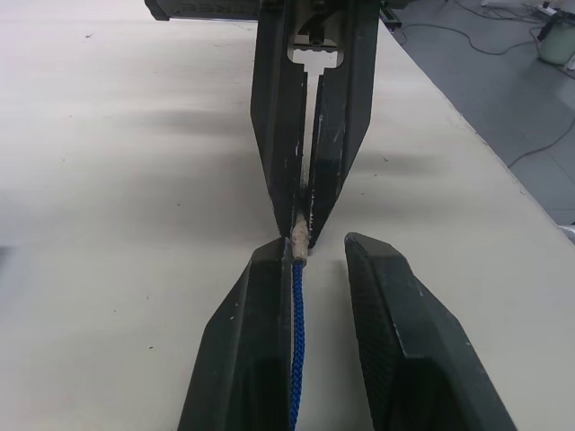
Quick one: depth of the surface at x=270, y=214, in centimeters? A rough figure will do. Around 11 centimeters
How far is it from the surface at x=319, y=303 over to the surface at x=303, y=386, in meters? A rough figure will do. Around 0.02 meters
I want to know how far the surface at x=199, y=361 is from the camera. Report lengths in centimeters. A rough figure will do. Around 6 centimeters
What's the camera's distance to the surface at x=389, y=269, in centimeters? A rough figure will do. Around 7 centimeters
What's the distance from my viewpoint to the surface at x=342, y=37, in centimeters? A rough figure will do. Around 10 centimeters
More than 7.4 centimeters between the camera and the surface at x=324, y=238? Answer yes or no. Yes
